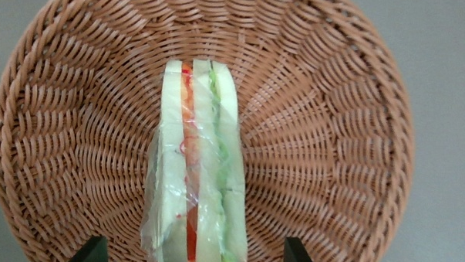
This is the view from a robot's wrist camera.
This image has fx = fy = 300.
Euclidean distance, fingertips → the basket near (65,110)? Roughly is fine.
0.16 m.
